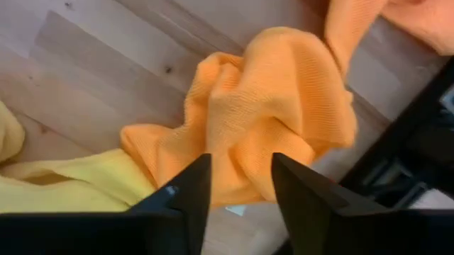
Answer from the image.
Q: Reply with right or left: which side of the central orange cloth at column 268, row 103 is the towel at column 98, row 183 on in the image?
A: Left
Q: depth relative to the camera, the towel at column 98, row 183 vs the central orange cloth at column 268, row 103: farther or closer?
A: Farther
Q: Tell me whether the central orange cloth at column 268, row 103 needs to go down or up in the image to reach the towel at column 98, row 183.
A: Down
